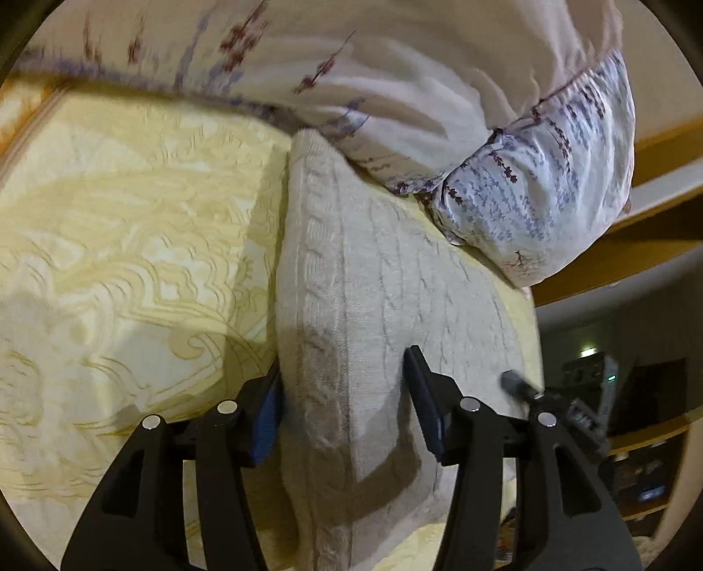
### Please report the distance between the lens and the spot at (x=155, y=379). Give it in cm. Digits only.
9.4

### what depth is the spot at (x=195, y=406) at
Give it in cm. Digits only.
10.4

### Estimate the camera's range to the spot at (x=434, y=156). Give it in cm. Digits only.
18.9

